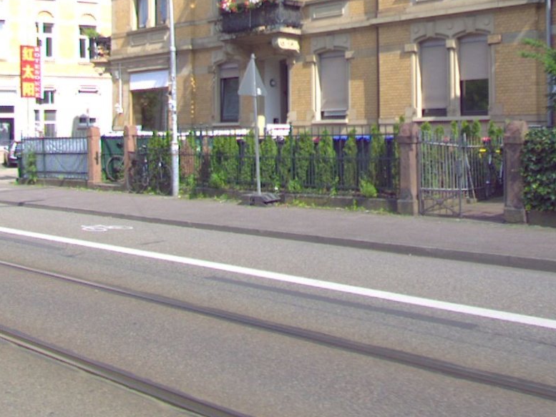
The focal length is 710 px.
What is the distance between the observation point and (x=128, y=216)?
1435 cm

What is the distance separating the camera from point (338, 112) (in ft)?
69.8

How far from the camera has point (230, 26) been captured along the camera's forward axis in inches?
882

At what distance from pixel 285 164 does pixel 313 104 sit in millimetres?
7070

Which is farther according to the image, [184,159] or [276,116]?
[276,116]

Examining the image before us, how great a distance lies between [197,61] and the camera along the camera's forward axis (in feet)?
82.5

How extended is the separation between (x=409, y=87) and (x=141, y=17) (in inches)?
525

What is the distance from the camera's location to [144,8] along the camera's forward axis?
27653 mm

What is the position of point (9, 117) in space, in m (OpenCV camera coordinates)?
(-18.17, -6.05, 48.86)

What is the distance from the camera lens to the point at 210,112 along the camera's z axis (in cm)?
2491

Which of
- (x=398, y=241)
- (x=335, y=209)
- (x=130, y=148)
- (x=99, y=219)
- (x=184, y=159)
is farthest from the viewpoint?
(x=130, y=148)

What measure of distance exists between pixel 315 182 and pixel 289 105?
10287mm

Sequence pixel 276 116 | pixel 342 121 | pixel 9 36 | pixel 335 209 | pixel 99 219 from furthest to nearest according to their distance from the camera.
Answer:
pixel 9 36 → pixel 276 116 → pixel 342 121 → pixel 99 219 → pixel 335 209

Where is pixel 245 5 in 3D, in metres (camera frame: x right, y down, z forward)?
(-1.07, -6.59, 23.33)

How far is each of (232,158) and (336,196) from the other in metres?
3.35

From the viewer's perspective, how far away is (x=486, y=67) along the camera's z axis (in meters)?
17.6

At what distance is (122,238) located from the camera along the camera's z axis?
11375mm

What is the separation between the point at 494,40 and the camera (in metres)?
17.1

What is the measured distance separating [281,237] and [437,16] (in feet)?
31.6

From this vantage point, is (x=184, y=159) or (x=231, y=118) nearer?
(x=184, y=159)

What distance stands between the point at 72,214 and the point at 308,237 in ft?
21.0

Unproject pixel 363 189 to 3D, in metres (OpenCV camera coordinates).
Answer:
(1.61, -0.35, 13.34)

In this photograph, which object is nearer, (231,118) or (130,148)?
(130,148)
